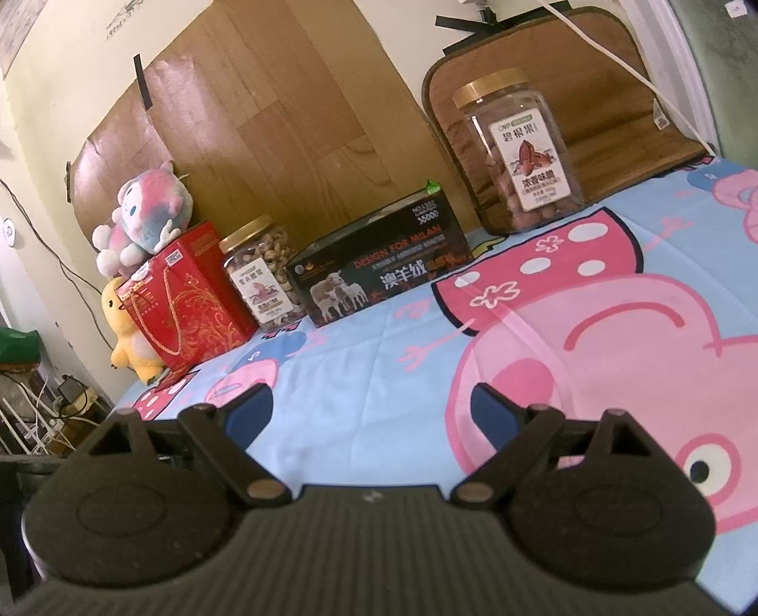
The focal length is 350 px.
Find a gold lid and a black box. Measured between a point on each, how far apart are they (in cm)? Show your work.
Gold lid: at (506, 77), depth ≈ 28.5 cm
Black box: at (409, 242), depth ≈ 35.8 cm
Difference in the image plane ≈ 19.4 cm
Depth difference = 35.8 − 28.5 = 7.3 cm
Distance = √(difference in the image plane² + depth difference²) = √(19.4² + 7.3²) = 20.7 cm
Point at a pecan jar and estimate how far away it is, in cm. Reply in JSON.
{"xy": [509, 118], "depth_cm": 29.5}
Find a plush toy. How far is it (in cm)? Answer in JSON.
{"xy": [132, 351], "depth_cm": 57.7}
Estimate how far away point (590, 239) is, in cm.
26.1
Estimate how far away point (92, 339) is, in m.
0.691
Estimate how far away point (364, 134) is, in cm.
47.8
